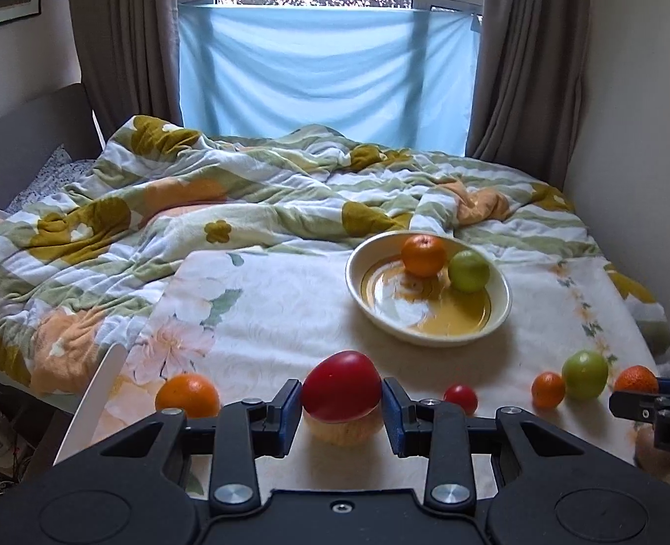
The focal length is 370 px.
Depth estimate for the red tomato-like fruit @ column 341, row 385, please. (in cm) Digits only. 13.3
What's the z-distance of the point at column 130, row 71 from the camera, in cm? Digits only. 116.5
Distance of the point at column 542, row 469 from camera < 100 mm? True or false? true
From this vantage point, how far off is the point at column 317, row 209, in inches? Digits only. 34.3
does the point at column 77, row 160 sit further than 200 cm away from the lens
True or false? false
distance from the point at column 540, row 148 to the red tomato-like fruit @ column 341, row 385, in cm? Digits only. 158.1
